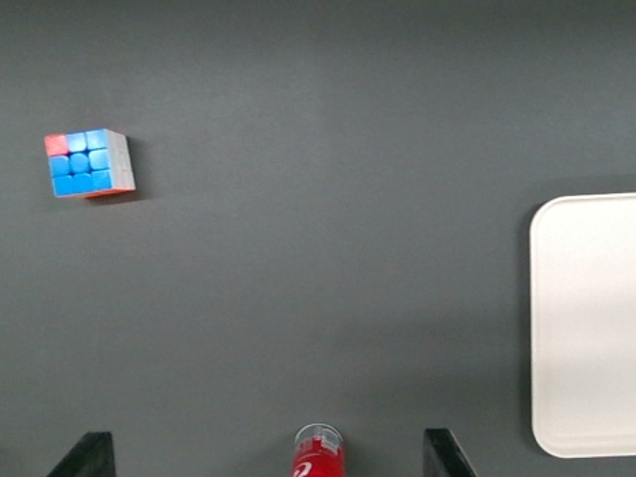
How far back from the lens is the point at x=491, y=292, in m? 0.538 metres
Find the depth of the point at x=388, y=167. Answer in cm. 53.0 centimetres
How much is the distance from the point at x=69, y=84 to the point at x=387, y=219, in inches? 13.5 inches
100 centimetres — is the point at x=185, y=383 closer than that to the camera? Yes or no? yes
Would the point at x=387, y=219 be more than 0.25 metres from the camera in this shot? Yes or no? yes
